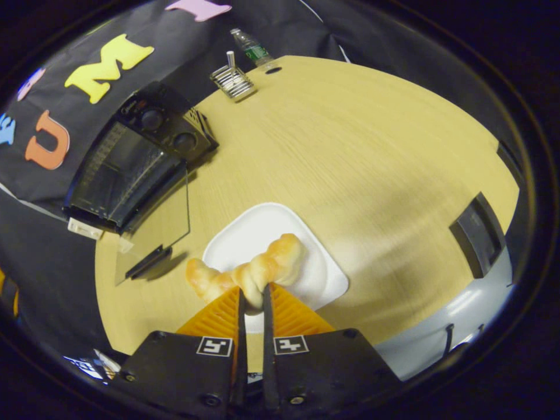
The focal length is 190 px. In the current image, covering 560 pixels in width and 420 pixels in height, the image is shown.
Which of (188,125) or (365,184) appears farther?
(188,125)

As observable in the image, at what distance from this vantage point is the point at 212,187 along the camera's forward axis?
279 millimetres

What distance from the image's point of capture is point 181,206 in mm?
293

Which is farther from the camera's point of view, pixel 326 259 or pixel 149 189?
pixel 149 189

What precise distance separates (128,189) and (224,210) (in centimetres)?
24.1

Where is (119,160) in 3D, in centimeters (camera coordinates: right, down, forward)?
(-29.1, -11.0, 23.9)

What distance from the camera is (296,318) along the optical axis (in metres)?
0.094

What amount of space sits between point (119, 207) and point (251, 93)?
1.433 ft

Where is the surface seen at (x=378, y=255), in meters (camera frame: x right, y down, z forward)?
(0.092, 0.045, 0.150)

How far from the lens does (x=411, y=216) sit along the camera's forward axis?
14.8cm

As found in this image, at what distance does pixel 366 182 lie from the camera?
0.182 meters

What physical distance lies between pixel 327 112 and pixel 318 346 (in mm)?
301

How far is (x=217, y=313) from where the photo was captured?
9.4 cm

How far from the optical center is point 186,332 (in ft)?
0.231

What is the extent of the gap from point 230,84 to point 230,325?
1.657ft

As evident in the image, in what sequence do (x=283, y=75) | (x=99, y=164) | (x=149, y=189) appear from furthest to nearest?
(x=283, y=75) > (x=149, y=189) > (x=99, y=164)

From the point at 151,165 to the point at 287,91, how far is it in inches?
12.30

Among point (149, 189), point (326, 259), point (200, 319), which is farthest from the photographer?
point (149, 189)

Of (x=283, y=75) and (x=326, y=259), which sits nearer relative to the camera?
(x=326, y=259)

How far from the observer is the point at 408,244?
0.140 metres

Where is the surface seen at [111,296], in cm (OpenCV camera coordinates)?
(-49.0, 29.9, 32.4)

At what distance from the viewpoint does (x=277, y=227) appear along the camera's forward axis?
0.202 metres

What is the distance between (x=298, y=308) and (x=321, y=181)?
151 mm
